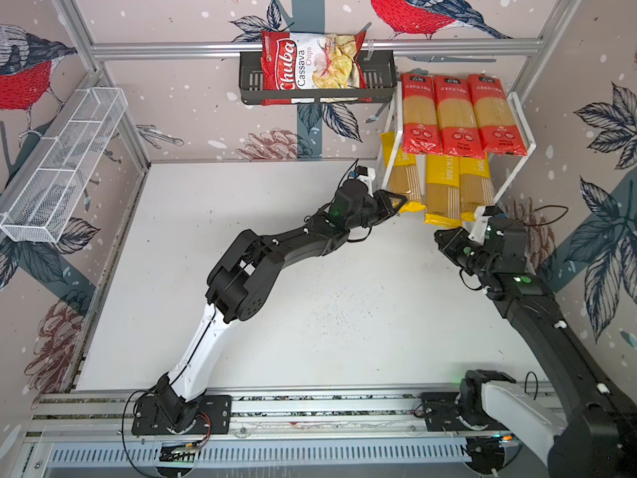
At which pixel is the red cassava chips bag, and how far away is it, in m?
(325, 61), 0.888 m
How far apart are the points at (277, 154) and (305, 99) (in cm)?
37.8
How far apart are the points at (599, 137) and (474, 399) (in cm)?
61.9
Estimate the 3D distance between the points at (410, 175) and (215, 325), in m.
0.61
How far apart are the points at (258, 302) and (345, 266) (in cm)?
43.7
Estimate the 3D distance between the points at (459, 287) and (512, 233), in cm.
17.5
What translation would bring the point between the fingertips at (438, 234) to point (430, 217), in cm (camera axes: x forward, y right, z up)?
1.6, -1.2, 4.0
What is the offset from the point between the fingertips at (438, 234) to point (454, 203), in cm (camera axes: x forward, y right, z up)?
4.3, 5.9, 7.4
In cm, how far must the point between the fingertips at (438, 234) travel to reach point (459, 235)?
11.0
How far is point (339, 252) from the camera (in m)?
0.78
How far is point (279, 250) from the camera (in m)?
0.61
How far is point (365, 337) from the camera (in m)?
0.85
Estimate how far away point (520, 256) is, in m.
0.62
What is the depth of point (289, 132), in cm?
120.3
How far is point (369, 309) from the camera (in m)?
0.89
